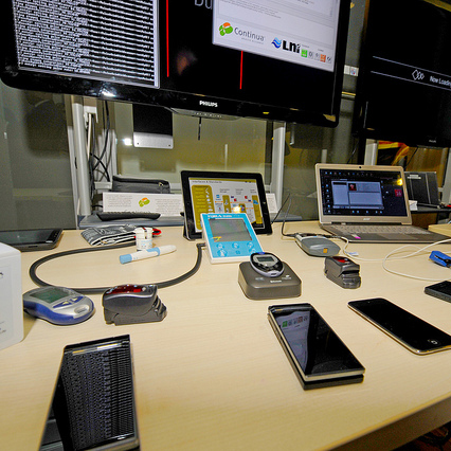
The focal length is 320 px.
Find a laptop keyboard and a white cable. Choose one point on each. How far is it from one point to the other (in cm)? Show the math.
Laptop keyboard: pixel (378, 229), depth ≈ 83.9 cm
White cable: pixel (419, 252), depth ≈ 70.7 cm
Gap in the image plane ≈ 6.7 cm
Depth gap = 83.9 − 70.7 = 13.2 cm
Total distance = √(gap in the image plane² + depth gap²) = √(6.7² + 13.2²) = 14.8 cm
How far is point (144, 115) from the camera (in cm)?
91.3
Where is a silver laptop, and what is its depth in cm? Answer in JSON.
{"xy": [366, 204], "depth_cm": 88.6}
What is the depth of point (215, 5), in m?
0.73
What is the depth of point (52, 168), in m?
0.80
